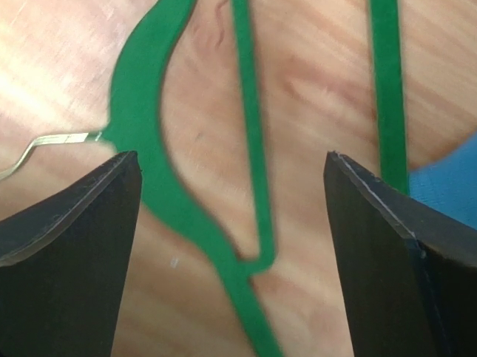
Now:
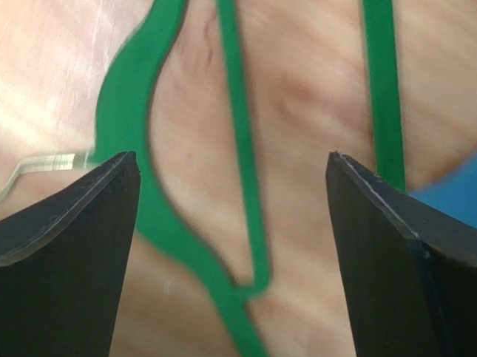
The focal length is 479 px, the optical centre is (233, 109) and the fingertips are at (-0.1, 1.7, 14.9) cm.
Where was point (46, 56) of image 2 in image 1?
[62, 34]
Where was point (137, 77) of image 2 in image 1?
[151, 55]
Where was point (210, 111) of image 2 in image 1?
[221, 90]
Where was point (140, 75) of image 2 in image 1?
[154, 53]
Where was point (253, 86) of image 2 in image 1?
[262, 67]
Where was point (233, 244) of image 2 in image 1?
[240, 220]
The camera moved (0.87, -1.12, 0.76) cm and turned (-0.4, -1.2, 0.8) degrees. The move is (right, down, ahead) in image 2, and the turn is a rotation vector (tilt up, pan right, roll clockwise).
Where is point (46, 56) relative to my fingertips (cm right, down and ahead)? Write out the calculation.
In image 1: (62, 34)
Lens distortion: small
With the camera's turn undone = (62, 34) rotated by (0.4, 1.2, -0.8) degrees = (72, 33)
Disparity in x = 72 - 46 = 26 px
Pixels from centre = 72 - 233 = -161 px
Depth = (focal length * move right - pixels from centre * move ahead) / disparity = (479 * 0.87 - (-161) * 0.76) / 26 = (416.73 - (-122.36)) / 26 = 539.09 / 26 = 20.7 cm
Right of the camera = (x - centre x) * depth / focal length = (46 - 233) * 20.7 / 479 = -8.1 cm
Down from the camera = (y - centre y) * depth / focal length = (56 - 109) * 20.7 / 479 = -2.3 cm
From the fingertips = (right, down, depth) - fingertips = (-8.1, -2.3, 20.7) - (-0.1, 1.7, 14.9) = (-8.0, -4.0, 5.8) cm
Between the fingers? no
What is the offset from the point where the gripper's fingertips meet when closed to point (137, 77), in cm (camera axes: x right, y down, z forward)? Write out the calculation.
In image 1: (151, 55)
Lens distortion: small
With the camera's turn undone = (151, 55) rotated by (0.4, 1.2, -0.8) degrees = (160, 53)
Disparity in y = 53 - 77 = -24 px
Pixels from centre = 53 - 109 = -56 px
Depth = (focal length * move down - pixels from centre * move ahead) / disparity = (479 * (-1.12) - (-56) * 0.76) / (-24) = (-536.48 - (-42.56)) / (-24) = -493.92 / (-24) = 20.6 cm
Right of the camera = (x - centre x) * depth / focal length = (137 - 233) * 20.6 / 479 = -4.1 cm
Down from the camera = (y - centre y) * depth / focal length = (77 - 109) * 20.6 / 479 = -1.4 cm
From the fingertips = (right, down, depth) - fingertips = (-4.1, -1.4, 20.6) - (-0.1, 1.7, 14.9) = (-4.0, -3.1, 5.7) cm
Between the fingers? no
